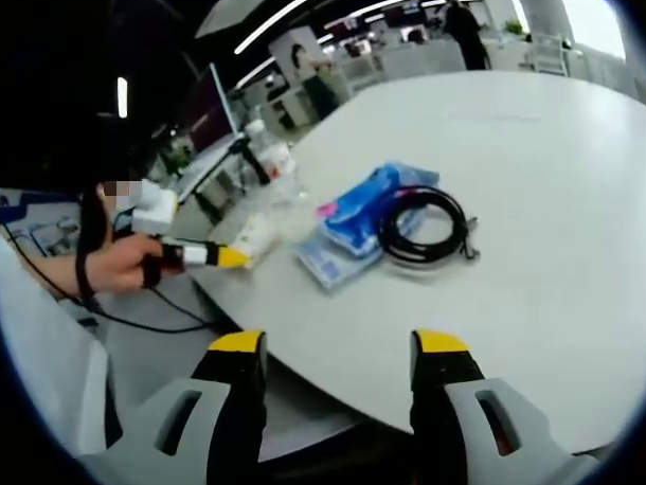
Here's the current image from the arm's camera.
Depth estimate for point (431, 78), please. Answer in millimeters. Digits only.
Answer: 691
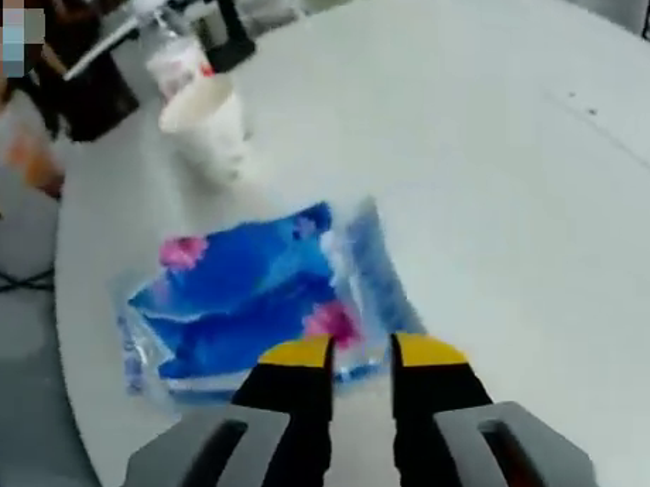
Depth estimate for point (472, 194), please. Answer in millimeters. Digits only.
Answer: 195
